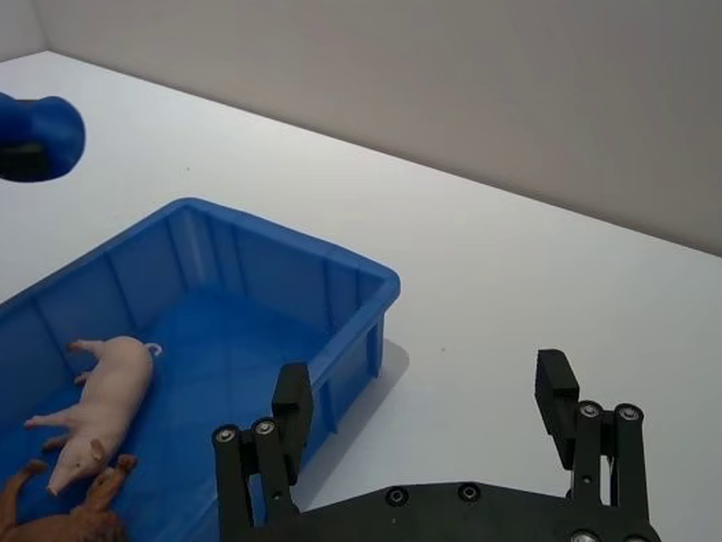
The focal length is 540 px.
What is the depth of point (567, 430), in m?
0.145
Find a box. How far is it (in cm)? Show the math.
Position in the image: (361, 271)
Edges: (130, 522), (212, 203)
Size in the image = √((212 − 130)² + (522 − 203)²) = 329 px
Actual size ≈ 19.4 cm
Depth = focal length × actual size ÷ size in the image = 540 × 19.4 ÷ 329 = 31.8 cm
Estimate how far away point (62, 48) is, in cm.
82.8
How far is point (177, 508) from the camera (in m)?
0.272
